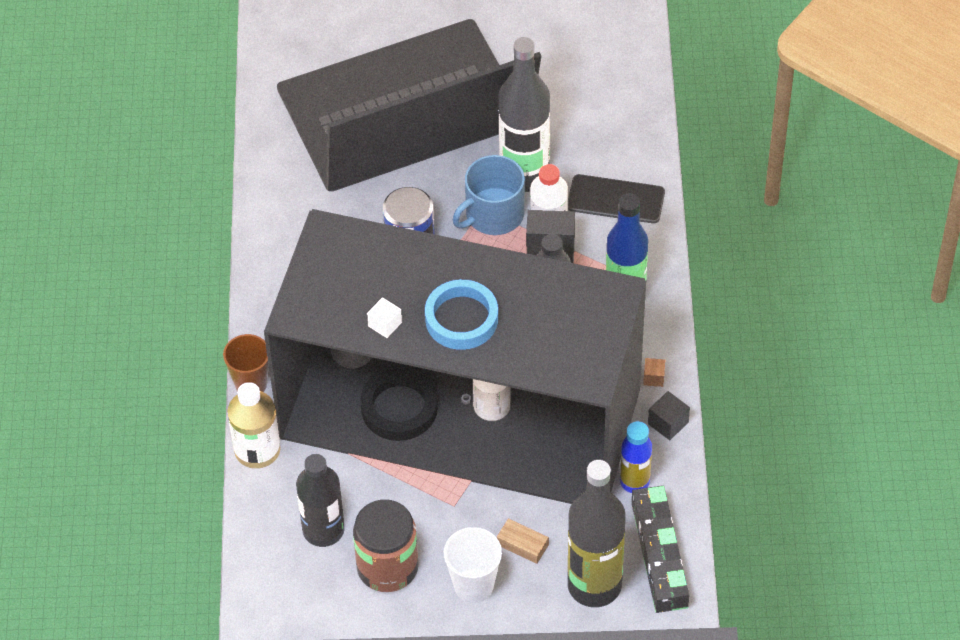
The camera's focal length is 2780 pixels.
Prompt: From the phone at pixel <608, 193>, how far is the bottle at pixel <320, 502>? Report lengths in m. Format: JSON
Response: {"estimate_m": 0.74}

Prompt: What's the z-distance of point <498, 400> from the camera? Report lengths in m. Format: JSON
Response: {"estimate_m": 3.96}

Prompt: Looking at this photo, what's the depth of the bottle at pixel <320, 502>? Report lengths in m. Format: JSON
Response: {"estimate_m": 3.80}

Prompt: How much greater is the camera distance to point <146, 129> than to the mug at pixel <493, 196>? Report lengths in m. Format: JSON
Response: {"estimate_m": 1.28}

